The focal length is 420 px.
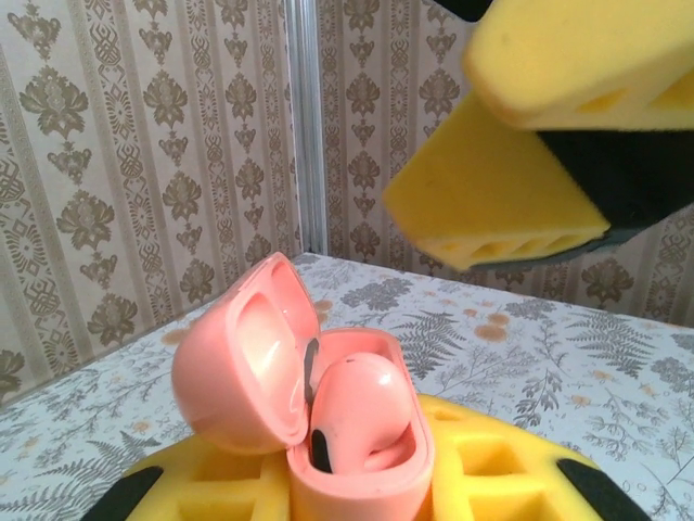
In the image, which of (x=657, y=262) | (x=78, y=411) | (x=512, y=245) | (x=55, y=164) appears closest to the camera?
(x=512, y=245)

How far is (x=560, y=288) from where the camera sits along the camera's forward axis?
26.62 inches

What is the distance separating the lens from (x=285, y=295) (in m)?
0.093

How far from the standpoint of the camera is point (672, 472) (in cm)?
34.1

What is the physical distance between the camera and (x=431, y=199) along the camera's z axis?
0.098m

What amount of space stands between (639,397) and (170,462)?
0.492 metres

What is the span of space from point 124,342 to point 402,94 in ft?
1.886

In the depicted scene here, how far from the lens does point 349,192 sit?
830 mm

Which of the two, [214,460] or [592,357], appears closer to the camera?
[214,460]

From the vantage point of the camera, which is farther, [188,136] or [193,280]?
[193,280]

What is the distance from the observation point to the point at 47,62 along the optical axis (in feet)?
1.485

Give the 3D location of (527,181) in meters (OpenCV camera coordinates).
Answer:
(0.042, -0.019, 0.099)

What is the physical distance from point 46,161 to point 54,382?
25.7cm

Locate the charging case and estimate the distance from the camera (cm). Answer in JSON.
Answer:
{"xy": [374, 494], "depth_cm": 5.1}

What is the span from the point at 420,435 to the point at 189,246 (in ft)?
2.117

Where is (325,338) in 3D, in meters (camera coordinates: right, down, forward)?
(-0.006, 0.018, 0.098)

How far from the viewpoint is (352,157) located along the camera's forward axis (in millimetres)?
801

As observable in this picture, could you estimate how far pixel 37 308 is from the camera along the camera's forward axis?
48.1 centimetres
